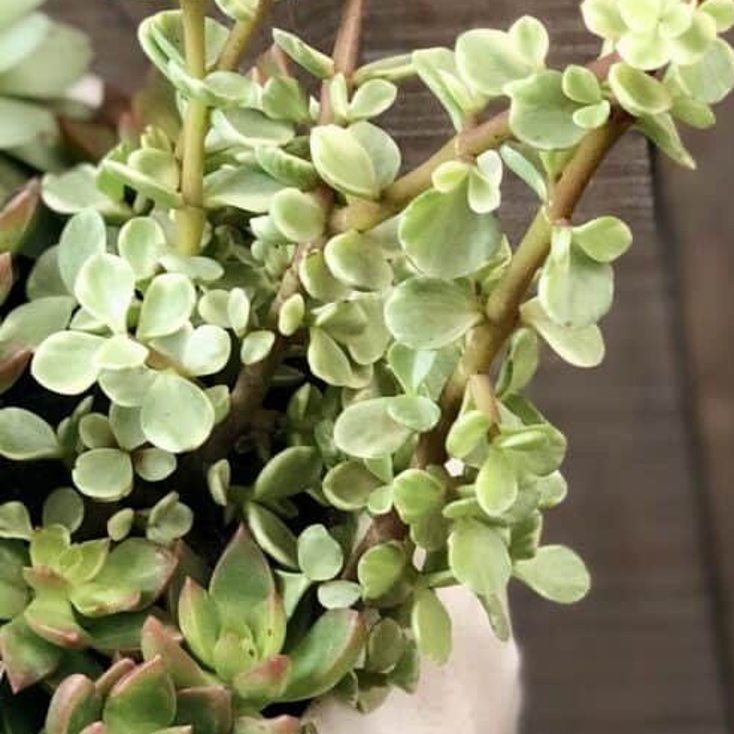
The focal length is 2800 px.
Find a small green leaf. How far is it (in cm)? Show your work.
Position in the image: (448, 233)
Edges: (403, 211), (493, 255)
Span in pixels = sqrt((493 - 403)^2 + (255 - 211)^2) = 100 px
Real span: about 1.5 cm
Distance = focal length * real span / span in pixels = 2800 * 1.5 / 100 = 42.0 cm
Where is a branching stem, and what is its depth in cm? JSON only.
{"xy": [193, 111], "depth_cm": 47.4}
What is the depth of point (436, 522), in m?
0.466
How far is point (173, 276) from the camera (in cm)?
47.0
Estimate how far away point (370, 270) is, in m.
0.459
